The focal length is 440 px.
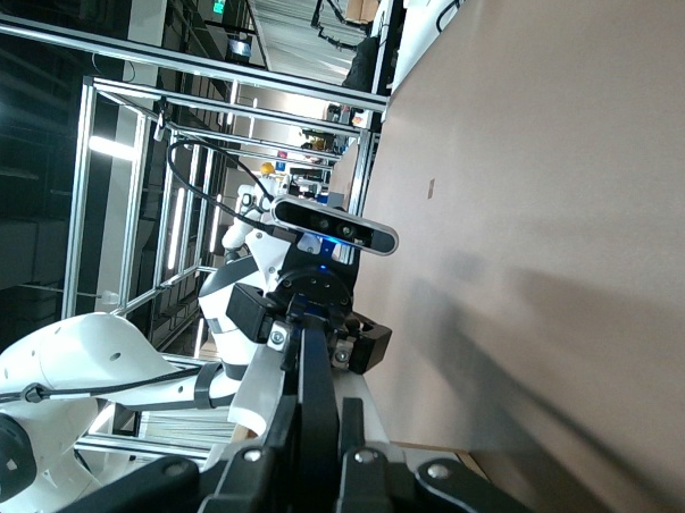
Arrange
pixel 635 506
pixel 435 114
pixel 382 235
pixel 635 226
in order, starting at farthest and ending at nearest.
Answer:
pixel 435 114 → pixel 382 235 → pixel 635 226 → pixel 635 506

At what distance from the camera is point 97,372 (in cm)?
50.4

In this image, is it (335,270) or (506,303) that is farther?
(506,303)

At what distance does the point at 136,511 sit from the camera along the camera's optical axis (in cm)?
9.7

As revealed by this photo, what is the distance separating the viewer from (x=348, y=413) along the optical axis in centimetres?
14.5

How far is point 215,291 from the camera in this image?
1.426ft

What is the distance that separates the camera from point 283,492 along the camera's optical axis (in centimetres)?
12.2

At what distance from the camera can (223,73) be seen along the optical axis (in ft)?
3.873

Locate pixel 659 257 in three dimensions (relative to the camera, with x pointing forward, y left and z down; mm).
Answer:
(214, -158, 0)

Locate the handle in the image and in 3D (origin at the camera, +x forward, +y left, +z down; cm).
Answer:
[316, 381], at (16.5, 1.0, 4.7)

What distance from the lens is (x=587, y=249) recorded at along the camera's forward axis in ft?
0.886

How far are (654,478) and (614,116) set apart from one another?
0.203m

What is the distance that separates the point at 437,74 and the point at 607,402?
2.011ft

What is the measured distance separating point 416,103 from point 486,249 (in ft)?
1.655

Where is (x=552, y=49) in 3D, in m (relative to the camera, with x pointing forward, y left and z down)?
(0.357, -0.172, -0.170)

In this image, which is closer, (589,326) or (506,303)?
(589,326)

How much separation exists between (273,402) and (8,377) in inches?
19.06

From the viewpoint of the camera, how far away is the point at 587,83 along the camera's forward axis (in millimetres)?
300
